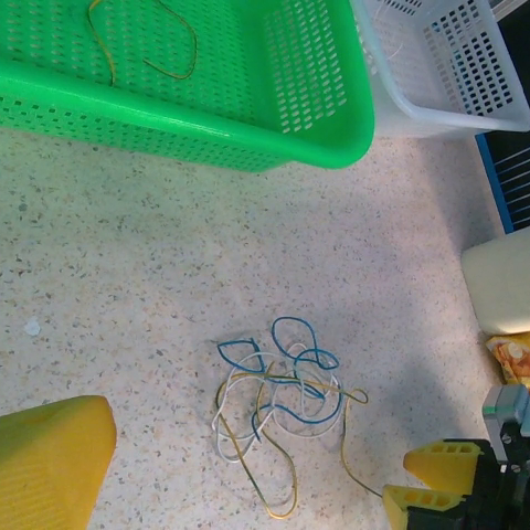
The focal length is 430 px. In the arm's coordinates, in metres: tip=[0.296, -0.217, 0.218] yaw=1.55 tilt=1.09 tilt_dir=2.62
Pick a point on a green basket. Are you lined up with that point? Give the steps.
Green basket: pixel (276, 93)
Where the gripper would land, going straight down: (74, 437)
Error right in the picture ≈ 0.097 m
Error up in the picture ≈ 0.295 m
Picture right, in the arm's axes = (cos(yaw), sin(yaw)) = (cos(1.55), sin(1.55)) = (0.021, 1.000)
Picture up, in the arm's axes = (-sin(yaw), cos(yaw)) = (-1.000, 0.021)
Move = error right × picture right + error up × picture up = 0.097 × (0.021, 1.000) + 0.295 × (-1.000, 0.021) = (-0.293, 0.103) m
Target = tip + move = (0.296, -0.217) + (-0.293, 0.103) = (0.003, -0.114) m
Distance to move = √((-0.293)² + 0.103²) = 0.311 m
Lined up (within 0.02 m)? 0.311 ≥ 0.02, so no
